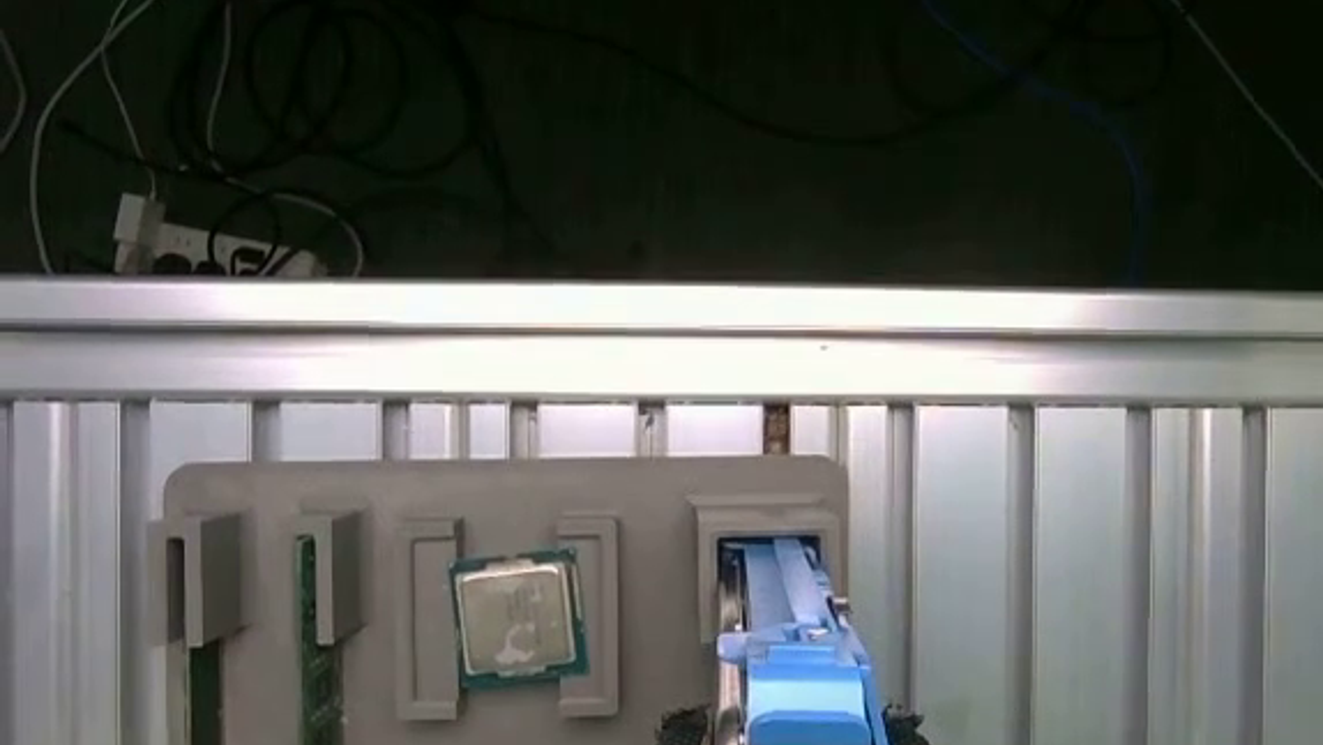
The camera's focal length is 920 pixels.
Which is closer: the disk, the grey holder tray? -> The disk
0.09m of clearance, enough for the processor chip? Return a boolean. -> True
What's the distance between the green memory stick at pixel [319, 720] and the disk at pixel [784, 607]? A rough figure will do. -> 0.16m
